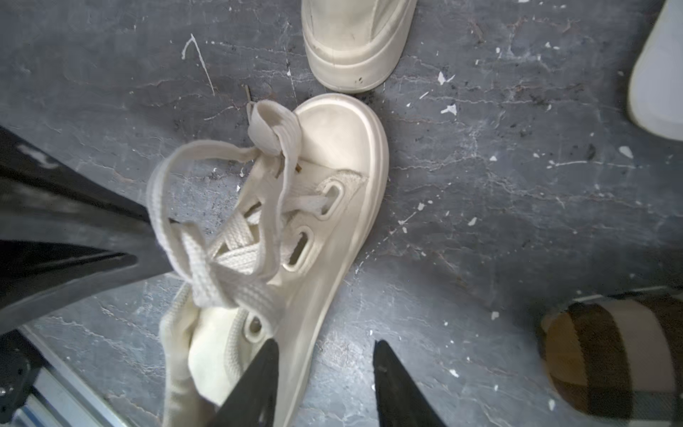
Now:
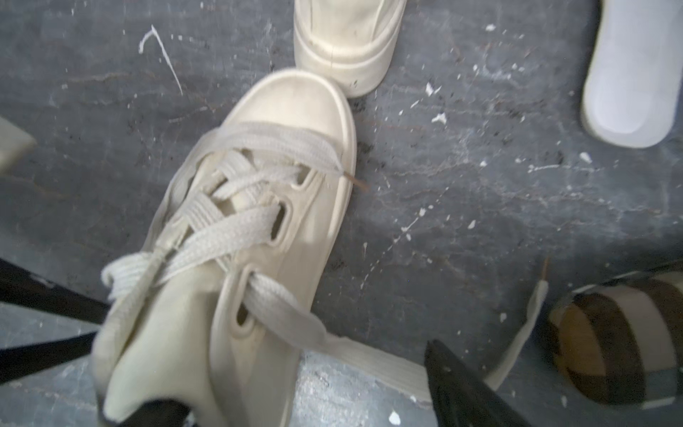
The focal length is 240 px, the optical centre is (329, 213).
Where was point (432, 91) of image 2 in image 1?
[445, 80]
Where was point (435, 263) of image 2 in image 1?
[429, 257]
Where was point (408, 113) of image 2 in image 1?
[415, 105]
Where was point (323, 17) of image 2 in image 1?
[319, 24]
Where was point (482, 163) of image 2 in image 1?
[493, 158]
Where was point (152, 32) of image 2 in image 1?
[191, 40]
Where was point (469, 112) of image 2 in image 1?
[484, 102]
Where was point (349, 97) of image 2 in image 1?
[357, 94]
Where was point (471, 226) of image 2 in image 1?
[471, 223]
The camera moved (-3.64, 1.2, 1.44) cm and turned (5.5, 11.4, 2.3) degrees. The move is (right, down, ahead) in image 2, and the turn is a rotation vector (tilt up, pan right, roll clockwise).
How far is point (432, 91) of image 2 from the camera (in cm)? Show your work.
Same point in image 1: (445, 80)
Lens distortion: small, but non-square pixels can throw off triangulation
Depth ≈ 19.2 cm
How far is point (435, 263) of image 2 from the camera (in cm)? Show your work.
Same point in image 1: (429, 257)
Lens distortion: small
Without the rotation = (429, 257) rotated by (-5.5, -11.4, -2.3) degrees = (380, 275)
Disparity in x = 380 - 435 = -55 px
Pixels from centre = 380 - 329 = 51 px
Depth = (focal length * move right - pixels from centre * move ahead) / disparity = (240 * (-3.64) - 51 * 1.44) / (-55) = (-873.6 - 73.44) / (-55) = -947.04 / (-55) = 17.2 cm
